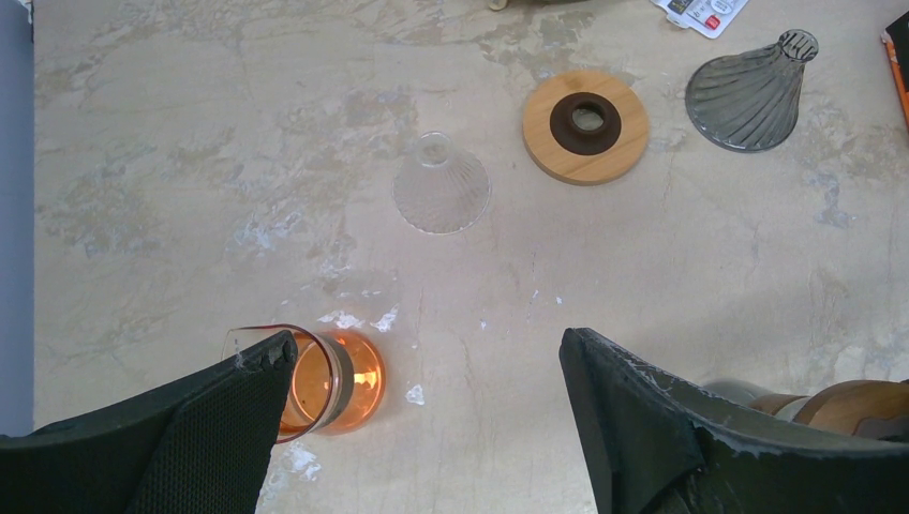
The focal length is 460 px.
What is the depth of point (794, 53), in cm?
37.2
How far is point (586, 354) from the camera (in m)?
0.137
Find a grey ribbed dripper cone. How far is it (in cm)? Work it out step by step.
Position in the image: (743, 93)
Edge pixels: (743, 53), (778, 143)
Size in pixels = √((778 − 743)² + (143 − 53)²) = 97 px
Physical size ≈ 9.9 cm
Depth = focal length × physical size / size in pixels = 460 × 9.9 / 97 = 46.9 cm
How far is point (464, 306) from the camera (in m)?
0.417
